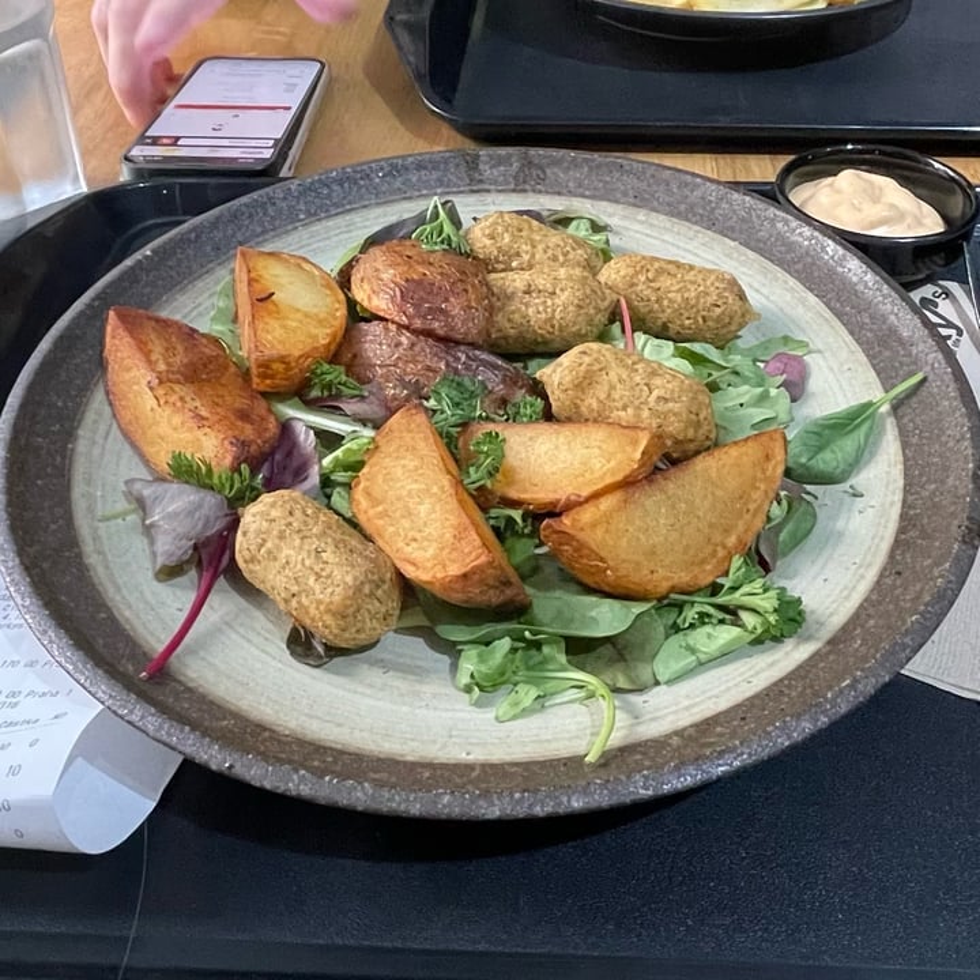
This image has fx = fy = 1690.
<question>What would a ruler say the black dipping bowl near (915, 181) is, lengthwise (inches)? Round it. Just the number.</question>
<answer>3</answer>
<question>How far does the breaded croquette near (630, 396) extend at its longest (inches)? Round it. Just the number.</question>
<answer>2</answer>
<question>i wonder if the golden brown potato wedge near (671, 521) is wider than 0.8 inches</question>
<answer>yes</answer>
<question>Tell which is farther away: the golden brown potato wedge near (671, 521) or the smartphone.</question>
<answer>smartphone</answer>
